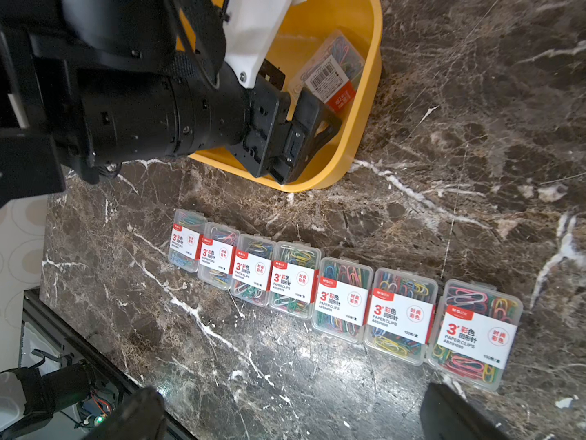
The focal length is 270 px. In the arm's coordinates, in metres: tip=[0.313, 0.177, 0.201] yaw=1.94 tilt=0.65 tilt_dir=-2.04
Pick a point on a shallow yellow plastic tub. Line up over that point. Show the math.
Shallow yellow plastic tub: pixel (311, 19)
Spot straight below the gripper: (380, 306)
Error right in the picture ≈ -0.066 m
Error up in the picture ≈ 0.258 m
Picture right, in the arm's axes = (cos(yaw), sin(yaw)) = (cos(1.94), sin(1.94)) = (-0.361, 0.933)
Picture up, in the arm's axes = (-sin(yaw), cos(yaw)) = (-0.933, -0.361)
Move = error right × picture right + error up × picture up = -0.066 × (-0.361, 0.933) + 0.258 × (-0.933, -0.361) = (-0.217, -0.155) m
Goal = tip + move = (0.313, 0.177) + (-0.217, -0.155) = (0.096, 0.022) m
Distance to move = √((-0.217)² + (-0.155)²) = 0.267 m
Lined up before moving (within 0.02 m)? 0.267 ≥ 0.02, so no
